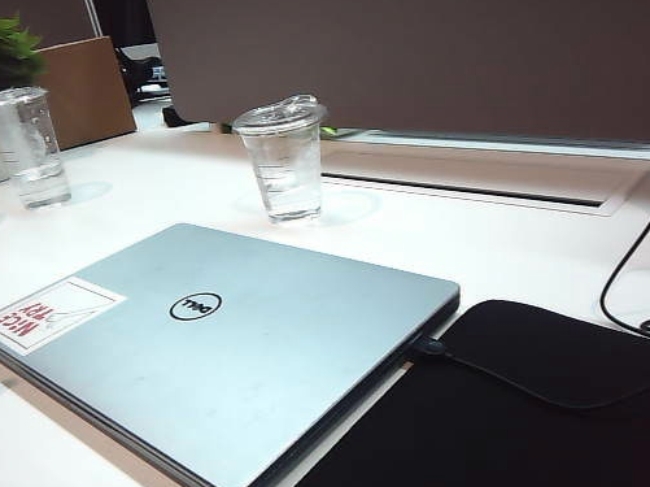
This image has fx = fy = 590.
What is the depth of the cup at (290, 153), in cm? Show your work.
Real span ≈ 11.6 cm
Endpoints: (275, 104), (310, 216)
Span in the image = √((310 - 275)² + (216 - 104)²) = 117 px
Distance from the camera = focal length × real span / span in the image = 590 × 11.6 / 117 = 58.5 cm
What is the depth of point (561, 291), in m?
0.418
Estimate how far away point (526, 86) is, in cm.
64.6
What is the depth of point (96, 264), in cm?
55.1
